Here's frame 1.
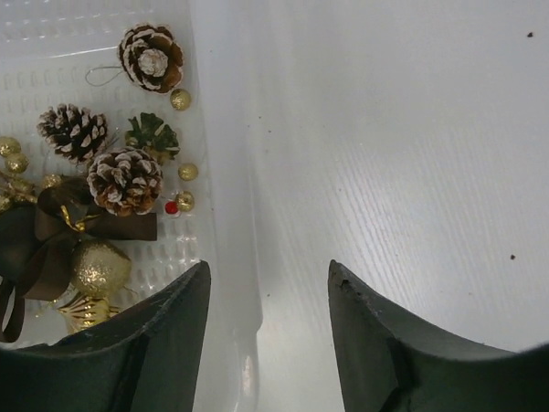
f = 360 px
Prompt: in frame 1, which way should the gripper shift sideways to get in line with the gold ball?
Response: left

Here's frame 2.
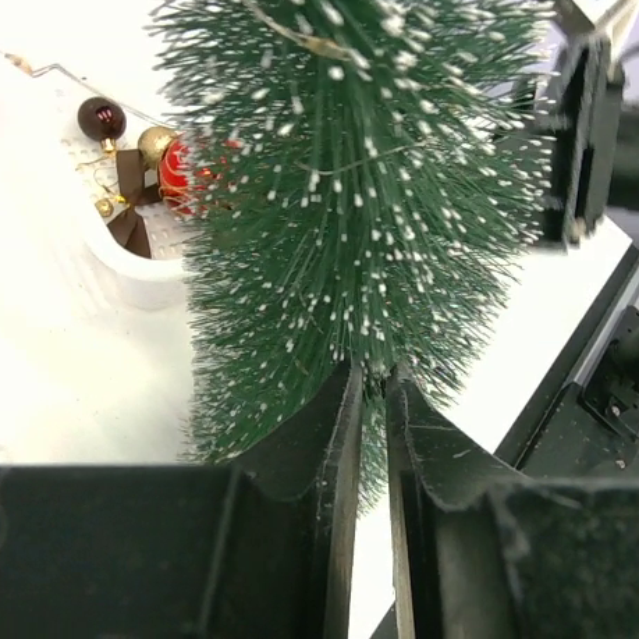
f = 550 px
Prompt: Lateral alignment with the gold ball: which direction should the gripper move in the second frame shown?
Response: left

